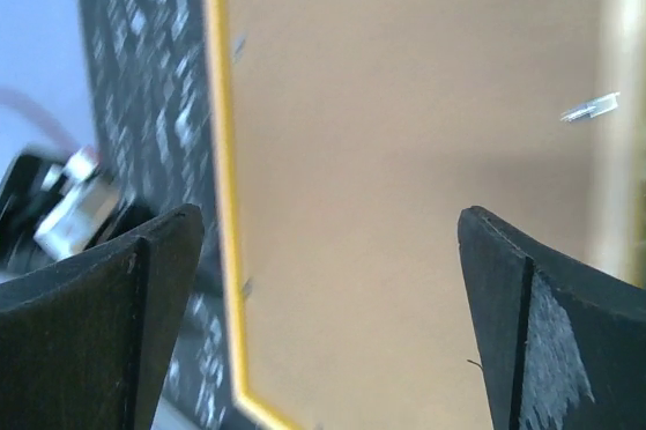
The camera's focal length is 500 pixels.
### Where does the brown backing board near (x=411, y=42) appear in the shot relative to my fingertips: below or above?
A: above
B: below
A

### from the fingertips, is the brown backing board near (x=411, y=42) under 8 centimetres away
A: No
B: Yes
A

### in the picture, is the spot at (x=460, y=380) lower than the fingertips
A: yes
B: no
A

